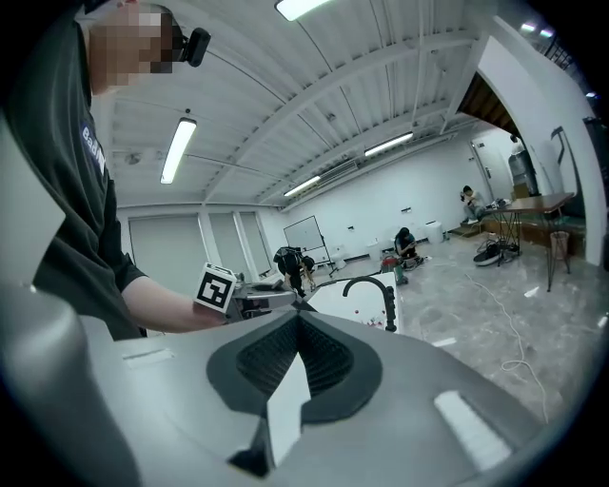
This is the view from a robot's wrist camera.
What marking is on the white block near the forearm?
It has a black-and-white square marker pattern, like a fiducial tag.

Is the separation between point (320, 256) and the camera under 300 cm? Return a boolean.
false

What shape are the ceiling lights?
The ceiling lights are long, narrow rectangles.

hey which is further back, the spot located at (358, 302) or point (225, 149)
point (225, 149)

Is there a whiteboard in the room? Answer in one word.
Yes

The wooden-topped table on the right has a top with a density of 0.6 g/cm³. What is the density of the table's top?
The table's top has a density of 0.6 g/cm³.

Checking: how far is point (338, 169) from my camera right now in centimetres? Round it.
381 cm

